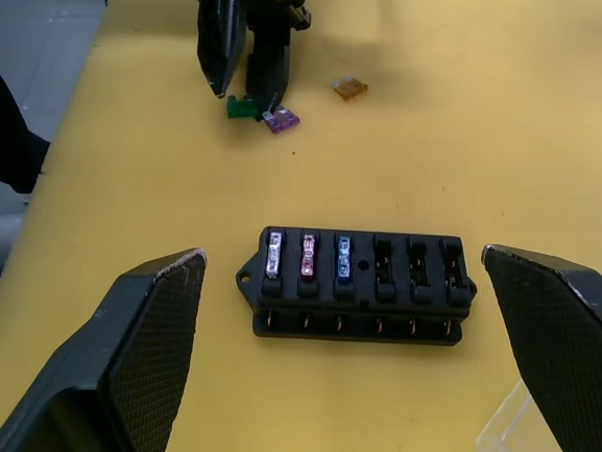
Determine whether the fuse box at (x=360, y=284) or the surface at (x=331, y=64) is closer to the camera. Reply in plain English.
The fuse box at (x=360, y=284) is nearer.

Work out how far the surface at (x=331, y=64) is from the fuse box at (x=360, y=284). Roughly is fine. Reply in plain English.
About 17 cm.

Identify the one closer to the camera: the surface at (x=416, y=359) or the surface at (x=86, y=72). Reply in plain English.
That would be the surface at (x=416, y=359).

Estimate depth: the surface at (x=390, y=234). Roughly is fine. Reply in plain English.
Its depth is about 19 cm.

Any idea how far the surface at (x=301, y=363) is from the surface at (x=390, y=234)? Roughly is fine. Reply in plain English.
approx 7 cm

